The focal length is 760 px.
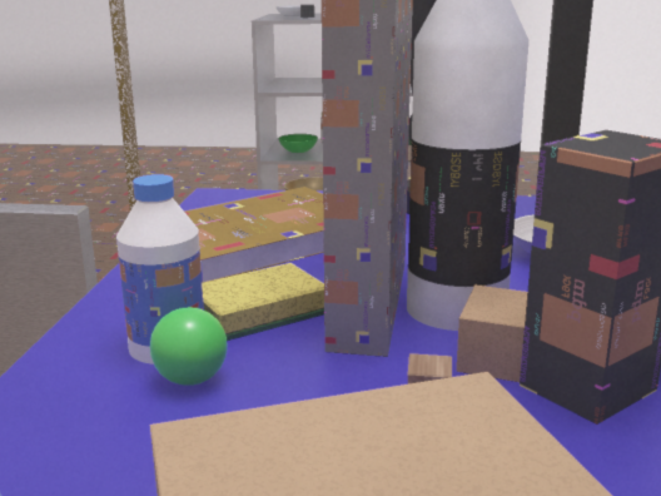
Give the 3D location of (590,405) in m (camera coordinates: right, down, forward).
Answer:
(0.172, 0.104, 0.518)

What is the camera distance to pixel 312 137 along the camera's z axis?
94.69 inches

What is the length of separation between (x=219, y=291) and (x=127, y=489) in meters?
0.236

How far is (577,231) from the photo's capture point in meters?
0.495

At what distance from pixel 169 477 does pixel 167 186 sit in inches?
10.48

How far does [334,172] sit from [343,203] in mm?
24

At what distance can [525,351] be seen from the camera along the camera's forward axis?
0.552 metres

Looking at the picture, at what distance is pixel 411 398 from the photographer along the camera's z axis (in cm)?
42.2

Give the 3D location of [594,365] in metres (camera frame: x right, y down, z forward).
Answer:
(0.171, 0.076, 0.508)

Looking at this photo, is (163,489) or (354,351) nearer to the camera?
(163,489)

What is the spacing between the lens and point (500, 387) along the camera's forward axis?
43.3 centimetres

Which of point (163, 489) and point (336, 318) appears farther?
point (336, 318)

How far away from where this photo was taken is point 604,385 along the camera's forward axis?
50.7cm

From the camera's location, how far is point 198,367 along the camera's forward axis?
0.539 metres

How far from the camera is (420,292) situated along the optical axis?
0.656 metres

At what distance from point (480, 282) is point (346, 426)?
27.1 centimetres
